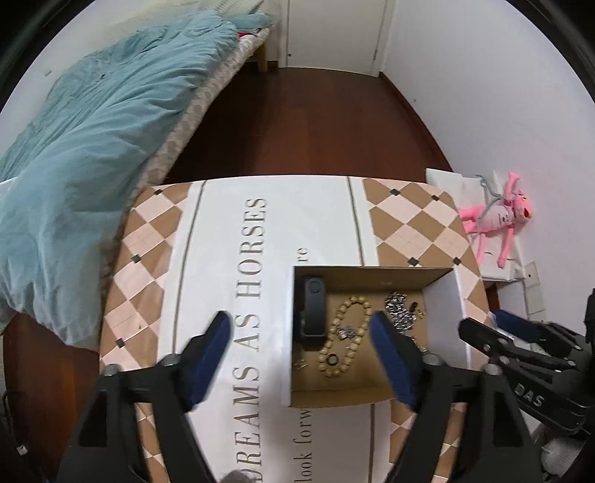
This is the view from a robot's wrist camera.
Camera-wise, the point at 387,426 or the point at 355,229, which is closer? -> the point at 387,426
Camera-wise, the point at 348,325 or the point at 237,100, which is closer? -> the point at 348,325
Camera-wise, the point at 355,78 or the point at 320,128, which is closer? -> the point at 320,128
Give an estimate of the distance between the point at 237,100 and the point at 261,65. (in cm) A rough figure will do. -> 64 cm
